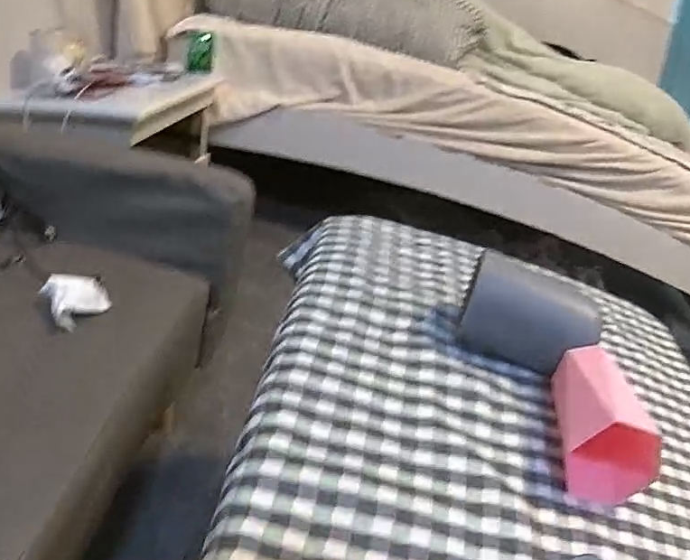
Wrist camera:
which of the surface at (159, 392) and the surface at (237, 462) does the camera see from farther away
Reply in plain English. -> The surface at (159, 392) is further.
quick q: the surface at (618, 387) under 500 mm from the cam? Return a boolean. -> True
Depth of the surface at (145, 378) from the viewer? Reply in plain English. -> Looks like 617 mm.
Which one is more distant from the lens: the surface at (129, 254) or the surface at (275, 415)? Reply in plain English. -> Probably the surface at (129, 254).
